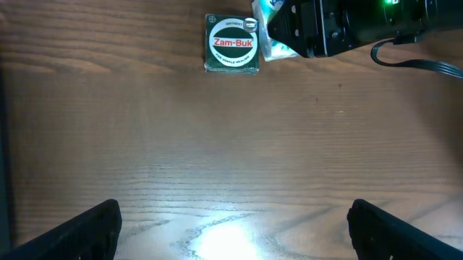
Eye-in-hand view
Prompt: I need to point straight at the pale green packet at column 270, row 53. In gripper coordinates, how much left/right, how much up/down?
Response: It's 4.3 cm to the right and 3.3 cm up.

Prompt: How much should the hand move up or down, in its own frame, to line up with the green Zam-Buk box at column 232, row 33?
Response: Go 5.4 cm up.

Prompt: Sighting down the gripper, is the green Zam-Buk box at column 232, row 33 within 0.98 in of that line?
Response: No

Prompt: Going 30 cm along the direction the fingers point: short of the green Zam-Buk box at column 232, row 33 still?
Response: No

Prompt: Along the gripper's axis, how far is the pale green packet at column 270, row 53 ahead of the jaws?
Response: Close to 21.2 cm.

